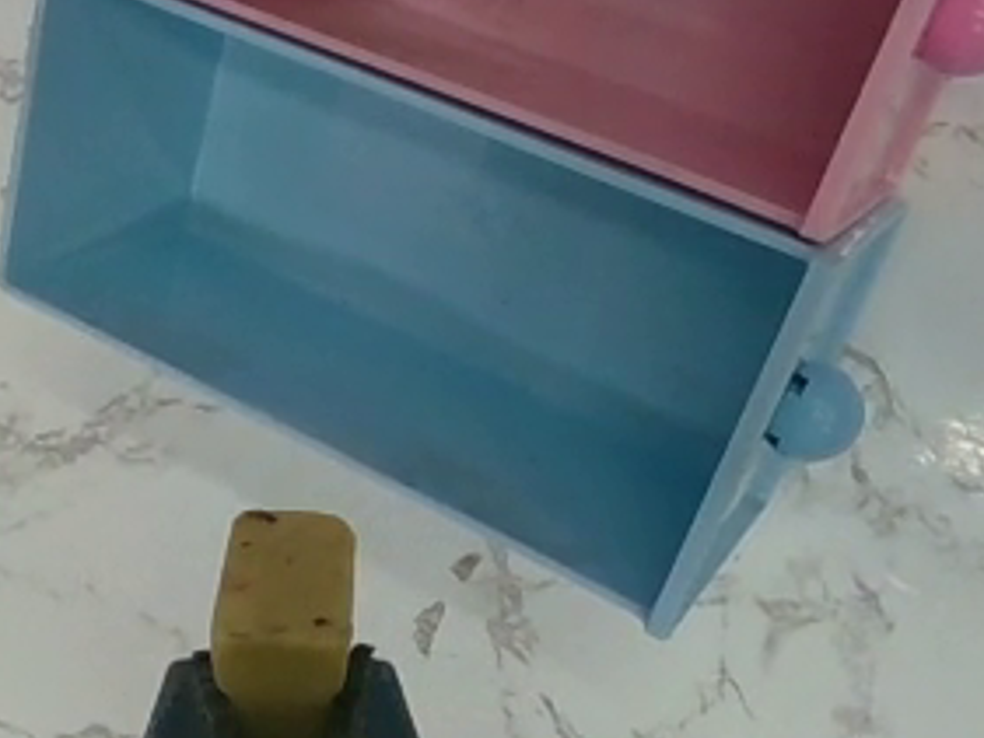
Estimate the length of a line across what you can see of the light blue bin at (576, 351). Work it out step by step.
Physical size ≈ 18.2 cm
Edge pixels: (14, 192), (849, 444)
Size in pixels = sqrt((849 - 14)^2 + (444 - 192)^2) = 872 px
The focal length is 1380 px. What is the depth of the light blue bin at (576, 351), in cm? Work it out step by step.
Distance = focal length * physical size / size in pixels = 1380 * 18.2 / 872 = 28.8 cm
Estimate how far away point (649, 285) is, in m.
0.306
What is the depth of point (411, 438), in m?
0.292
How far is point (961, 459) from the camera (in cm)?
28.6
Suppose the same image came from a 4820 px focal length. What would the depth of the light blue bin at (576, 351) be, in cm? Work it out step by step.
Distance = focal length * physical size / size in pixels = 4820 * 18.2 / 872 = 100.6 cm
